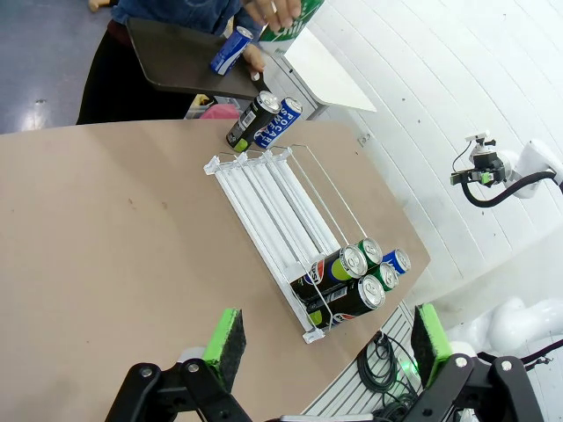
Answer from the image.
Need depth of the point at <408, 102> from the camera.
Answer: The point at <408, 102> sits about 1.847 metres away.
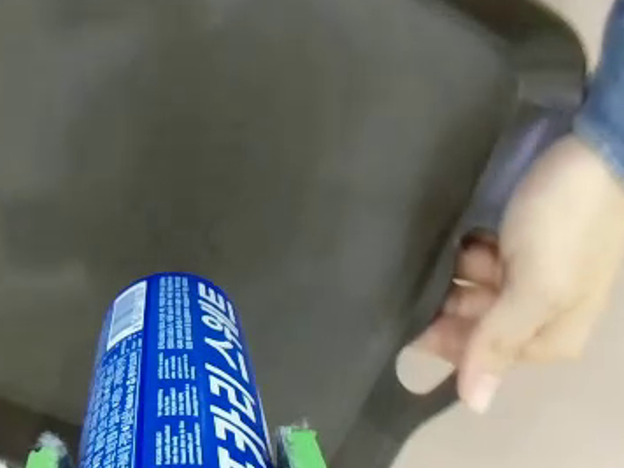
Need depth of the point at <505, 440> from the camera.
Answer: The point at <505, 440> sits about 0.548 metres away.
